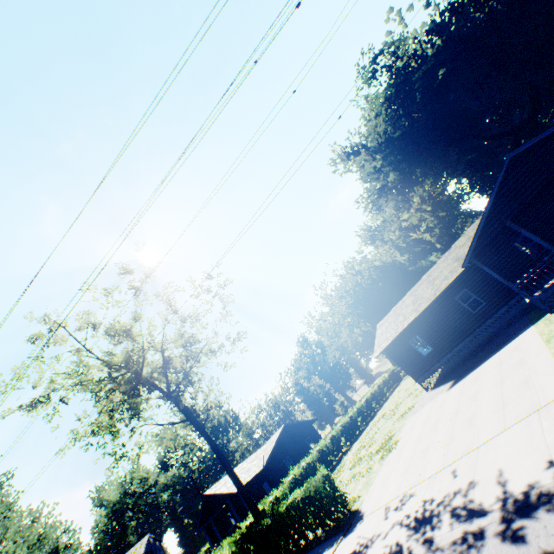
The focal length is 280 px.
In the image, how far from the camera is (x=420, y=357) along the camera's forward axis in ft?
73.5

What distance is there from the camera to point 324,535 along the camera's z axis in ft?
44.1

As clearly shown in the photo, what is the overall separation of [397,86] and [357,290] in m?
29.5

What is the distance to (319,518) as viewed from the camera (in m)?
13.1

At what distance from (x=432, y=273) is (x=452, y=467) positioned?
61.8 ft

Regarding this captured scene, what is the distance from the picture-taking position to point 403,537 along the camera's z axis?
7855 mm

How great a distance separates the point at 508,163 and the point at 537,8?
30.3m

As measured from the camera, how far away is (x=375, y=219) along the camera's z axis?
62.3m

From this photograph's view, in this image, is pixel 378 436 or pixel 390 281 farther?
pixel 390 281

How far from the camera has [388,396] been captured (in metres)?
42.5

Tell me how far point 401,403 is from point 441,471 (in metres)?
19.9

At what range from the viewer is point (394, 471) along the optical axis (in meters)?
13.1

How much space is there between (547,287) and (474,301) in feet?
51.7

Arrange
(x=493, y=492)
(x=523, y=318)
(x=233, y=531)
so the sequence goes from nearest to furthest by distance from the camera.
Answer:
(x=493, y=492) < (x=523, y=318) < (x=233, y=531)

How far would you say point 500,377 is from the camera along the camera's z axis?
40.5 ft

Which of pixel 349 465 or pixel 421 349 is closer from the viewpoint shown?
pixel 349 465

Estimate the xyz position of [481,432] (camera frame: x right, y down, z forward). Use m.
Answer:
(7.06, 5.36, 9.55)

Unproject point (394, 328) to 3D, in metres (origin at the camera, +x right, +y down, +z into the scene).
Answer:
(10.08, 4.42, 23.80)

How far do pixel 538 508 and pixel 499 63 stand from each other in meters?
40.0

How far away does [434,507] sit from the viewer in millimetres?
7832

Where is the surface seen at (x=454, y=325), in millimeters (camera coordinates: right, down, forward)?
(13386, 3680, 20844)

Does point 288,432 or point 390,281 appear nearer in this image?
point 288,432

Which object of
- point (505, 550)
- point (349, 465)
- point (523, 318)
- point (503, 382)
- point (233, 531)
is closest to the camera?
point (505, 550)
